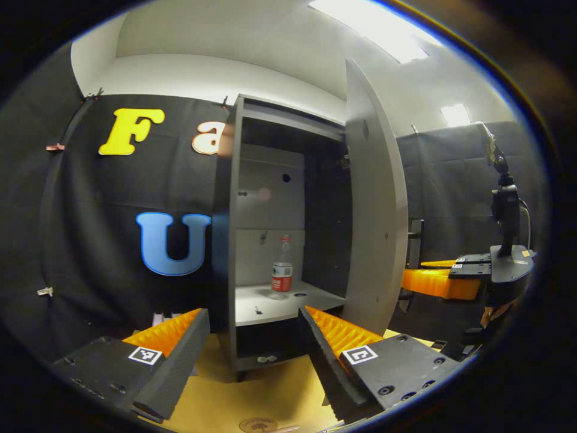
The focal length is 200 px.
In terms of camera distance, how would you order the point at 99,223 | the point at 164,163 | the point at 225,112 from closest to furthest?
the point at 99,223, the point at 164,163, the point at 225,112

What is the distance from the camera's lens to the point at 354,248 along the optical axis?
0.529m

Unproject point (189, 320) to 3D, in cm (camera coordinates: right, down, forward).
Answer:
(-7.2, 9.2, 11.3)

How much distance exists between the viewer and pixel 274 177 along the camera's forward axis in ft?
2.511

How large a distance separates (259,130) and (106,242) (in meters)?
0.776

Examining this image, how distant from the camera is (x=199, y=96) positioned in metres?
0.833

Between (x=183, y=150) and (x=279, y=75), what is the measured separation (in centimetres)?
119.9

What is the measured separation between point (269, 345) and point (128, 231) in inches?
28.92

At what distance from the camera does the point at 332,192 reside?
66.7cm

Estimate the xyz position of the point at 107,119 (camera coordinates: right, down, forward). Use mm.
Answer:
(-836, -563, 494)

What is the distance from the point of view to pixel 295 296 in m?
0.578

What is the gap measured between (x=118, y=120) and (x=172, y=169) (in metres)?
0.449

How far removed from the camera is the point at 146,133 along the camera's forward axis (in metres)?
0.634

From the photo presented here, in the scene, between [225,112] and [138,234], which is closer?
[138,234]

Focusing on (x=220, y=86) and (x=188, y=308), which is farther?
(x=220, y=86)

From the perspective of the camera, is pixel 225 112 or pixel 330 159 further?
pixel 225 112

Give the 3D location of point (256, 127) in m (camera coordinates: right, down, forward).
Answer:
(-0.085, -0.312, 0.528)

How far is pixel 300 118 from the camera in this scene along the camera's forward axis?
0.531 m

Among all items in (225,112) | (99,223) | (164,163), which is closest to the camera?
(99,223)

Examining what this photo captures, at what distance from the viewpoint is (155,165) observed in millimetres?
663

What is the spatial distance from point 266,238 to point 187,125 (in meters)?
0.729

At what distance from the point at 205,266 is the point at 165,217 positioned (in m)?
0.298

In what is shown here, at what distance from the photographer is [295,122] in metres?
0.520
